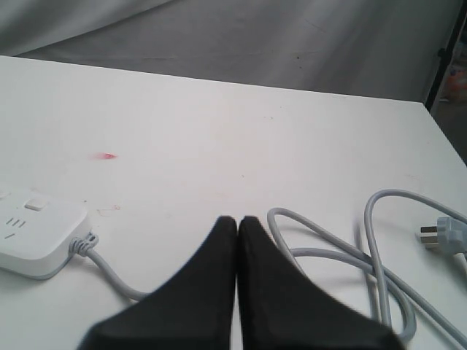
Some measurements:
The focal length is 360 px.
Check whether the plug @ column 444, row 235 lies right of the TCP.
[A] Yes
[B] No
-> A
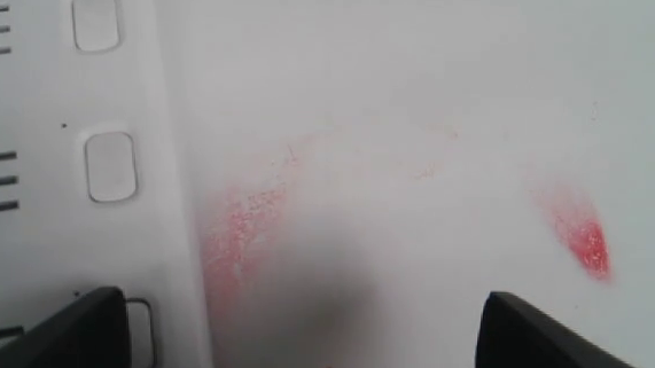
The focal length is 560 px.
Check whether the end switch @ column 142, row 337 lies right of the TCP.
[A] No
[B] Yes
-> A
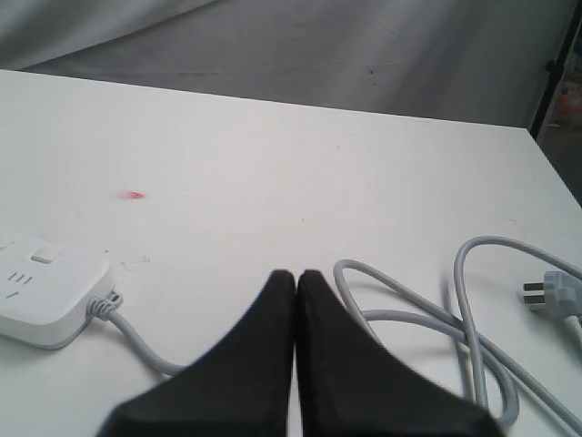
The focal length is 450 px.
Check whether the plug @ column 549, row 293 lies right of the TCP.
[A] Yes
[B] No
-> A
